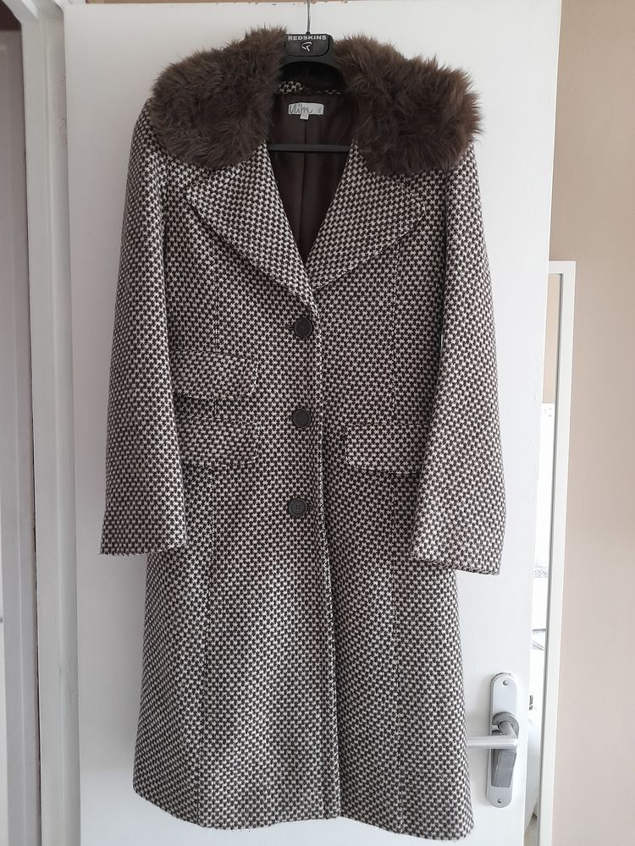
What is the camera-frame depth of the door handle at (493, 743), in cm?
93.5
